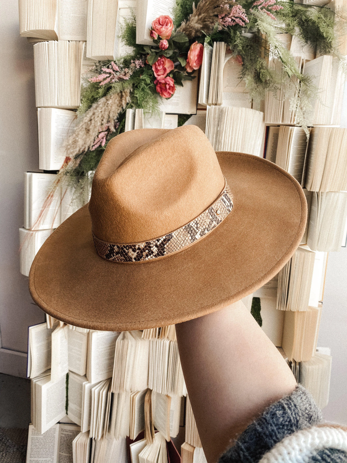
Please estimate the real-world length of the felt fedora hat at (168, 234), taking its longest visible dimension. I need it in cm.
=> Somewhere around 43.2 cm.
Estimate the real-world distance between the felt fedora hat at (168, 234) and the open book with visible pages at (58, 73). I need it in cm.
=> Roughly 69.0 cm in a straight line.
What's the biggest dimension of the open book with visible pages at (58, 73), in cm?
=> I'd put the open book with visible pages at (58, 73) at 18.0 cm.
